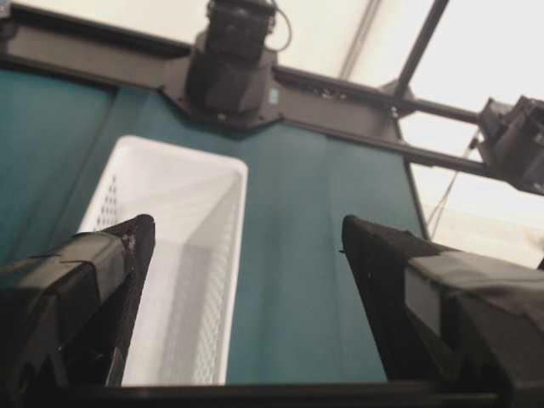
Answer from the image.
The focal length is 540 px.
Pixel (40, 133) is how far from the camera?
Around 72.2 cm.

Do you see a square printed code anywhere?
No.

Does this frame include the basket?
Yes.

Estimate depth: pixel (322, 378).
Around 55.1 cm.

